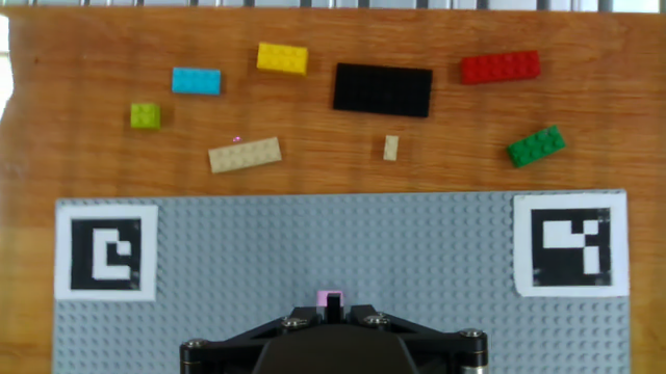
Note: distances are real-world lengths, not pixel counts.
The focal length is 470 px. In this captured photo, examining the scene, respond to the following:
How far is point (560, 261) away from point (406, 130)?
0.431 feet

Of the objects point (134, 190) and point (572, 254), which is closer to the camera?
point (572, 254)

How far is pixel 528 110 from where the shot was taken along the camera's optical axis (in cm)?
31.3

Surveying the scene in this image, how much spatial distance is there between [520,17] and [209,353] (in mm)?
295

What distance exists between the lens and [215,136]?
328 mm

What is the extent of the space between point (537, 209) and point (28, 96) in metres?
0.363

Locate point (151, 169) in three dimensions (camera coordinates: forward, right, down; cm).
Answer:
(33.0, -13.0, -1.7)

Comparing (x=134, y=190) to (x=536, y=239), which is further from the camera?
(x=134, y=190)

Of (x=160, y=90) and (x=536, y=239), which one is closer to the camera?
(x=536, y=239)

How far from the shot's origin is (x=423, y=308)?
1.022ft

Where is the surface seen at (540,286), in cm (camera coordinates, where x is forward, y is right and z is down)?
(30.6, 13.2, 6.0)

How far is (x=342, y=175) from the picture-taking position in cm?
32.1

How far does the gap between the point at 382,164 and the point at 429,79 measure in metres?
0.064

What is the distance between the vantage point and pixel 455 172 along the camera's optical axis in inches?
12.42

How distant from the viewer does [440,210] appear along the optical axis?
0.313 metres

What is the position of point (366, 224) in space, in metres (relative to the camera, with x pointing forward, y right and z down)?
(0.317, 0.020, 0.021)

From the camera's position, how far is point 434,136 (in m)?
0.317

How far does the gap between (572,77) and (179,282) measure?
11.75 inches

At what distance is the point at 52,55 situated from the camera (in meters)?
0.338

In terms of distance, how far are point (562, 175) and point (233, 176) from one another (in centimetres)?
22.1

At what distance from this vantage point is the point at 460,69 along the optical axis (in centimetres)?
31.7
